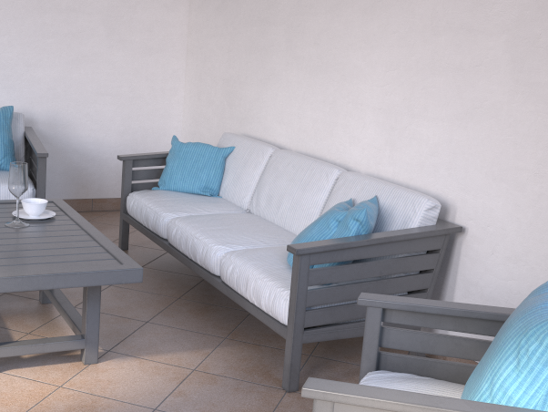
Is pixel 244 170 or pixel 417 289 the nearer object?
pixel 417 289

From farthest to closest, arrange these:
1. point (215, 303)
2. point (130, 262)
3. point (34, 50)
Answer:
point (34, 50) > point (215, 303) > point (130, 262)

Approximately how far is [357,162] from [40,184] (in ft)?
6.43

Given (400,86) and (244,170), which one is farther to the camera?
(244,170)

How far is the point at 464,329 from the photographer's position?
2.55 meters

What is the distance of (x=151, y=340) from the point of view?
3636 mm

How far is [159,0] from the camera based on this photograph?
585cm

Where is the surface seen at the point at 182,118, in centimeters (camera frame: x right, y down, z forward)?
(-70, -67, 615)

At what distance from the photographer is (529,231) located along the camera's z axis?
127 inches

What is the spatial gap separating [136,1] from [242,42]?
1.04 meters

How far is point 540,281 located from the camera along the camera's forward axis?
3183 millimetres

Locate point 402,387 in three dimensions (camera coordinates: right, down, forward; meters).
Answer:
(0.37, 0.52, 2.40)

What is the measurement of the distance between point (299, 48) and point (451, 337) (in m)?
2.47

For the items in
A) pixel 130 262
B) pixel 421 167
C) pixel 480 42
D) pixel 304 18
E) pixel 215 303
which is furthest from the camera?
pixel 304 18

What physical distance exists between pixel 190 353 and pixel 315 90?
5.61ft

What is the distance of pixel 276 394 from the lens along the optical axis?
3227mm

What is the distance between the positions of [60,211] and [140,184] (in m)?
1.14

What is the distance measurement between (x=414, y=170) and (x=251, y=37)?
1.80 m

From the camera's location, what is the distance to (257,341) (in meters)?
3.75

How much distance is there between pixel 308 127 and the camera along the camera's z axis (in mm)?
4579

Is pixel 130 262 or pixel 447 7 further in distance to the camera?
pixel 447 7

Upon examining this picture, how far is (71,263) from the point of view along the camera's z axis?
3.08 m

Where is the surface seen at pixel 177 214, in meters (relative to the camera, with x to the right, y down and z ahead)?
(-0.53, 0.05, 4.41)
